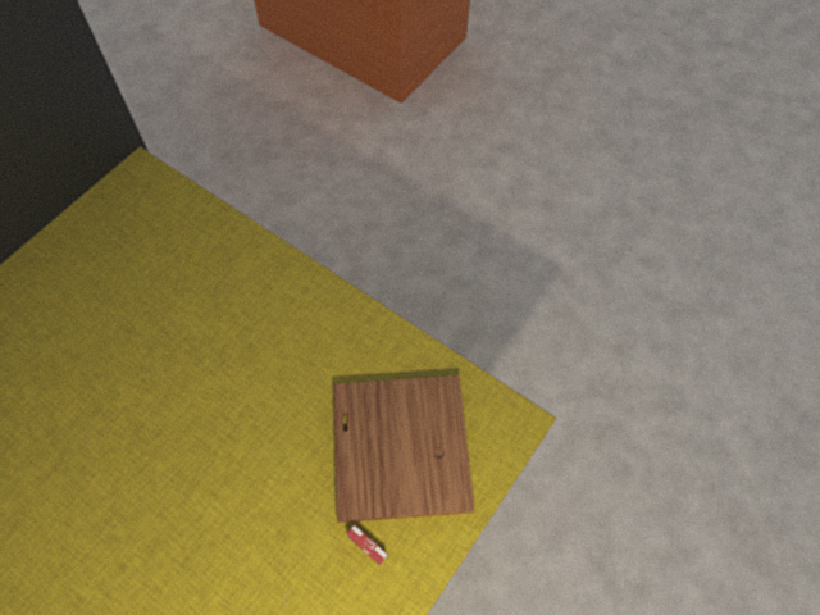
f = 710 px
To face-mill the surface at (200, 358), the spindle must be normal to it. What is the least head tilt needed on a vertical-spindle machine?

0°

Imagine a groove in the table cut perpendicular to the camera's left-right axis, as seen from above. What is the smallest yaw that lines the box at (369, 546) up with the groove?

51°

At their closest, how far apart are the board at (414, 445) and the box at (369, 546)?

0.9 cm

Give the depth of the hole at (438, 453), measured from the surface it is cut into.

0.5 cm

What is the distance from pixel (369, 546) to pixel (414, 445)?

15.4 cm

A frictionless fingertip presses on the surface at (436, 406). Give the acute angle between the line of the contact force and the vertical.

0°

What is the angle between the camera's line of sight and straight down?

28°

